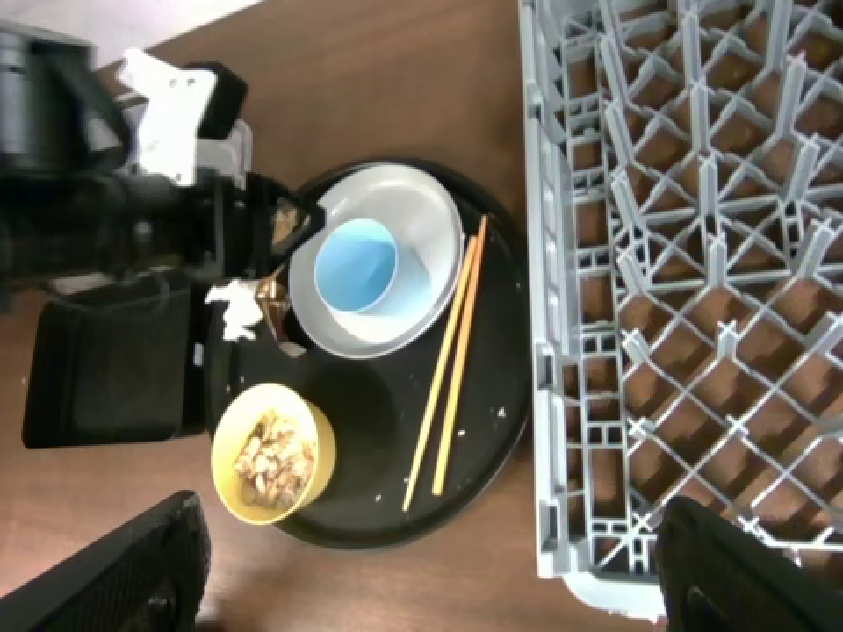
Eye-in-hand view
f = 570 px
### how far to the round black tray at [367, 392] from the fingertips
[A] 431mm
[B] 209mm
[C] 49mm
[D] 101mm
[A]

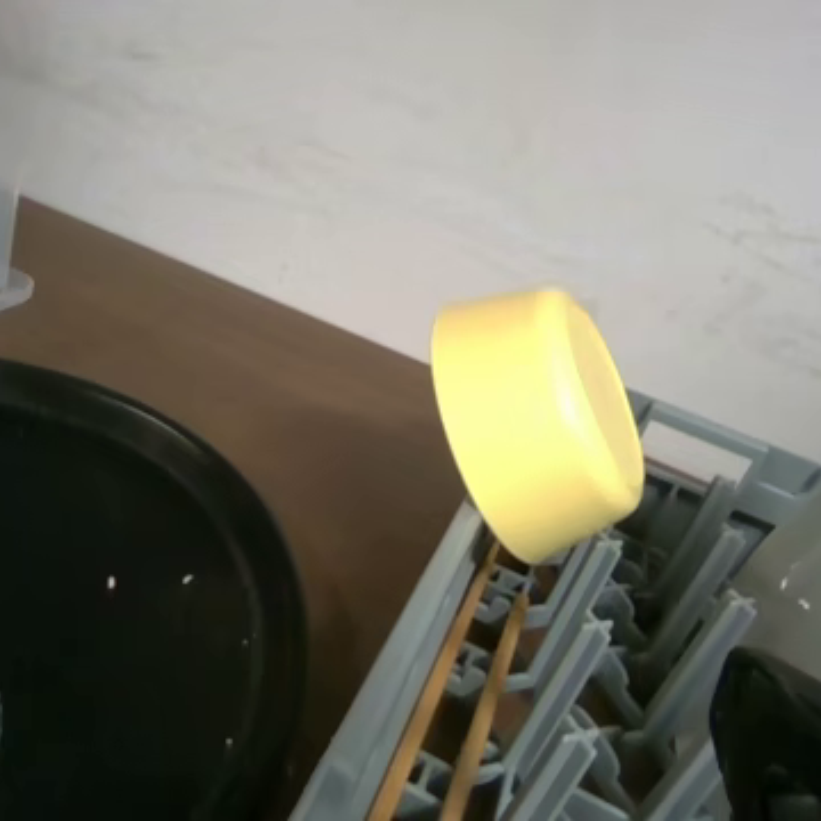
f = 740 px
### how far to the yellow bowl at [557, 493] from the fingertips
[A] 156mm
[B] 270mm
[A]

